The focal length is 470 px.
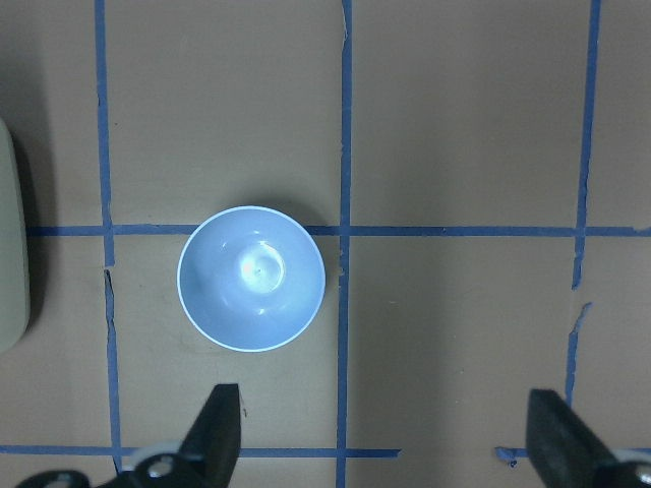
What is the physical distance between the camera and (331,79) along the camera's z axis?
0.46 metres

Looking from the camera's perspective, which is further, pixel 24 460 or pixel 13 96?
pixel 24 460

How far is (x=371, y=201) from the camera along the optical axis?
477 mm

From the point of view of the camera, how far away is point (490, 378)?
0.49 metres

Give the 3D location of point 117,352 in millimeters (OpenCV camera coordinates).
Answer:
(-221, 112, 495)

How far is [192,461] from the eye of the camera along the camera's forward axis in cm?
11.1

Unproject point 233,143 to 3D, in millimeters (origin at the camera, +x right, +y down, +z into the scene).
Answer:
(-94, -102, 471)

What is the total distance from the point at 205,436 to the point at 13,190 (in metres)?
0.44

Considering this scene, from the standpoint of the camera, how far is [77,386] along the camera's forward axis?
49.8 centimetres

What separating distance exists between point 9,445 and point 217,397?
513mm

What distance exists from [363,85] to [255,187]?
14.7 cm

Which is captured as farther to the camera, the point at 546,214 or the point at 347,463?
the point at 347,463

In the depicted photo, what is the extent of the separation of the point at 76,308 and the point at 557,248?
0.50 m

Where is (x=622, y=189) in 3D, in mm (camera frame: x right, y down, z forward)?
(295, -57, 472)

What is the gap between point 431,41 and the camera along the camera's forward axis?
0.46m

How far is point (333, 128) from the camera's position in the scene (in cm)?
46.8

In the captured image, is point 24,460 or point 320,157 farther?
point 24,460

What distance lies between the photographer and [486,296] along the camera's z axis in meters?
0.48

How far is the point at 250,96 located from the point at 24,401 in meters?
0.40

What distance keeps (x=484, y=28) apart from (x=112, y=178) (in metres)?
0.40

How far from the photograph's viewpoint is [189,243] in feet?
1.40
